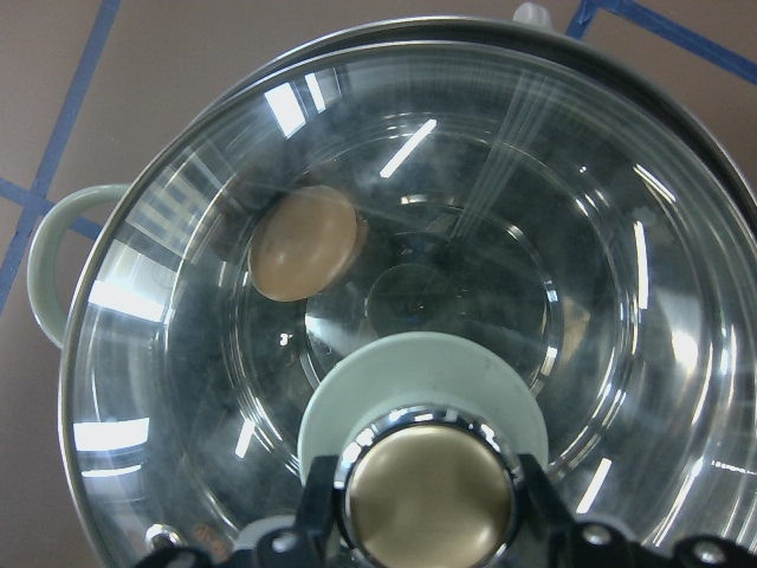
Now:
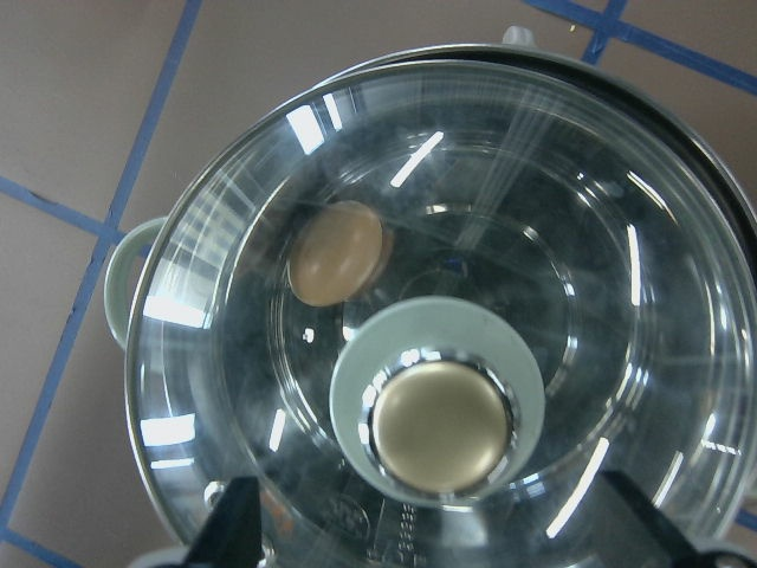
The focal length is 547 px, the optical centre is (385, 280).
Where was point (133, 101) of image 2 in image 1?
[63, 52]
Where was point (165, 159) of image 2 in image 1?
[101, 120]
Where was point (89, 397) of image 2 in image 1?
[14, 386]
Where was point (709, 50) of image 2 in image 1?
[701, 27]
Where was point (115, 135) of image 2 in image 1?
[42, 91]
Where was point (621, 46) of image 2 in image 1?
[610, 18]
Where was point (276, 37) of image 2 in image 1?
out of view
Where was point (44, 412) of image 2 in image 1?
out of view
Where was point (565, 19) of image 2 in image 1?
out of view
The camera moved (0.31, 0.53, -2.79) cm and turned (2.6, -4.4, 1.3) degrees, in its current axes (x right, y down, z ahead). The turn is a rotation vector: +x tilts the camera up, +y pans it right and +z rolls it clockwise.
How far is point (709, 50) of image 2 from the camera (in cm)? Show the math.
Match in image 1: (701, 27)
Lens distortion: small
With the camera's turn undone = (701, 27) rotated by (-2.6, 4.4, -1.3) degrees = (747, 37)
Shift in x = 747 - 709 = 38 px
Pixels from centre = 747 - 385 = 362 px
Depth = (focal length × move right - pixels from centre × move ahead) / shift = (547 × 0.31 - 362 × (-2.79)) / 38 = (169.57 - (-1009.98)) / 38 = 1179.55 / 38 = 31.0 cm
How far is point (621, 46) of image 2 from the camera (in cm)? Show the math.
Match in image 1: (610, 18)
Lens distortion: small
With the camera's turn undone = (610, 18) rotated by (-2.6, 4.4, -1.3) degrees = (650, 34)
Shift in x = 650 - 621 = 29 px
Pixels from centre = 650 - 385 = 265 px
Depth = (focal length × move right - pixels from centre × move ahead) / shift = (547 × 0.31 - 265 × (-2.79)) / 29 = (169.57 - (-739.35)) / 29 = 908.92 / 29 = 31.3 cm
